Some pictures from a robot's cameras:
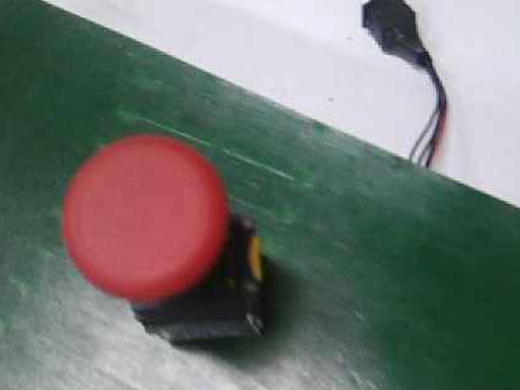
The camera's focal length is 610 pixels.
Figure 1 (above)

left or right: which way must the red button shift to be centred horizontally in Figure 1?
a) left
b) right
b)

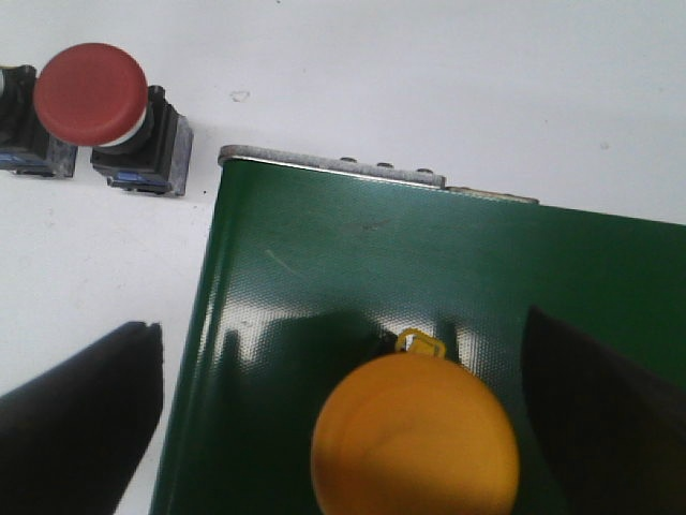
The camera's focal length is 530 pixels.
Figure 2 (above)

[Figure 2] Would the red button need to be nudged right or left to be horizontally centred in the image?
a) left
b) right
b)

